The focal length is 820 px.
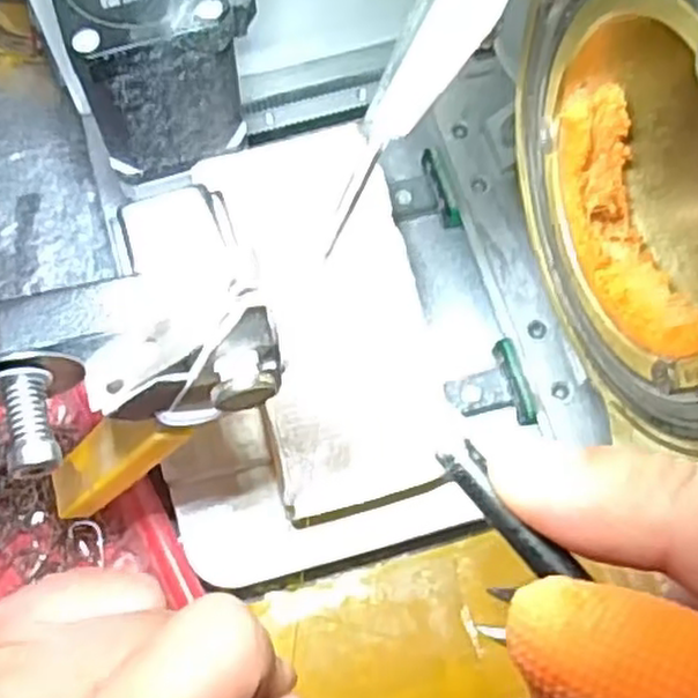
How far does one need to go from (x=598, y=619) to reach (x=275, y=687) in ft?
0.35

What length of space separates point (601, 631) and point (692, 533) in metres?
0.02

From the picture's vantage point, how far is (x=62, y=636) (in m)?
0.17

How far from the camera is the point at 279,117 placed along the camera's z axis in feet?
1.00

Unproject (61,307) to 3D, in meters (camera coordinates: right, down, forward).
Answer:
(-0.054, -0.008, 0.151)

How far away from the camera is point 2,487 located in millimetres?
259

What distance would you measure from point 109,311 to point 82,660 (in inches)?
2.84

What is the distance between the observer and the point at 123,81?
21.0cm

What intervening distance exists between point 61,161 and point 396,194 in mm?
131

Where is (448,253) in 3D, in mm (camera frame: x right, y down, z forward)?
(33, -32, 287)

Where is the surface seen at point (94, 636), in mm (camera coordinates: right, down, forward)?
(-55, 61, 169)

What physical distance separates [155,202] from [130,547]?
138mm

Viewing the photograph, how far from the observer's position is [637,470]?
0.372 feet

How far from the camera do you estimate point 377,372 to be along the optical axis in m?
0.27

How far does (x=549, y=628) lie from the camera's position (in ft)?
0.33

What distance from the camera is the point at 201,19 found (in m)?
0.20

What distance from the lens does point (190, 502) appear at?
25.3 cm

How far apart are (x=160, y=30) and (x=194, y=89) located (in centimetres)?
2.2
